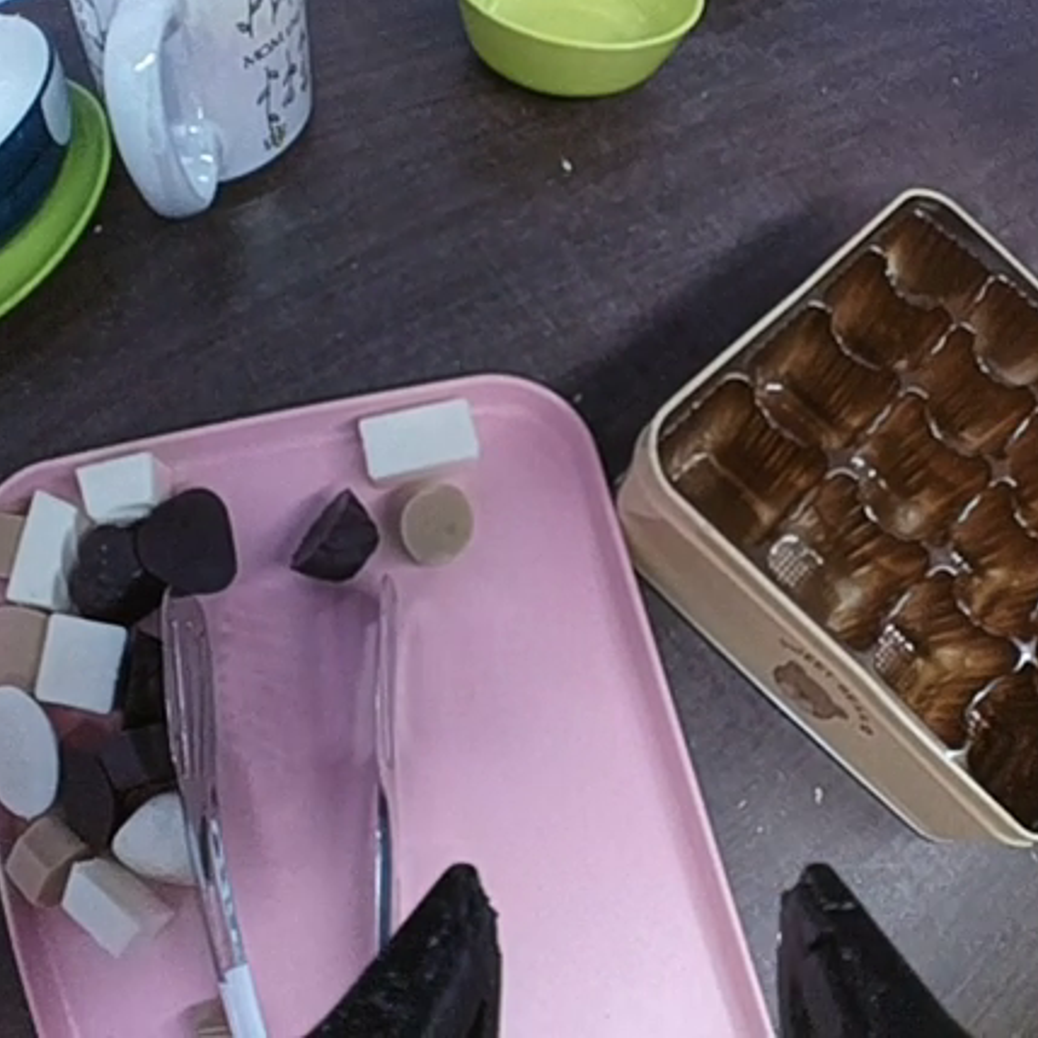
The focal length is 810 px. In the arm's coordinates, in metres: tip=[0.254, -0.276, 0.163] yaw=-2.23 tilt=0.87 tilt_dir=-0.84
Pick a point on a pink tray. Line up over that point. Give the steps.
Pink tray: pixel (543, 765)
Spot straight below the gripper: (532, 857)
Error right in the image ≈ 0.003 m
Error up in the image ≈ 0.029 m
Image right, in the arm's axes = (cos(yaw), sin(yaw)) = (cos(-2.23), sin(-2.23)) = (-0.612, -0.790)
Image up, in the arm's axes = (-sin(yaw), cos(yaw)) = (0.790, -0.612)
Move = error right × image right + error up × image up = 0.003 × (-0.612, -0.790) + 0.029 × (0.790, -0.612) = (0.021, -0.020) m
Target = tip + move = (0.254, -0.276) + (0.021, -0.020) = (0.275, -0.296) m
Length of the move = √(0.021² + (-0.020)²) = 0.029 m
Already lined up (within 0.02 m)? 0.029 ≥ 0.02, so no
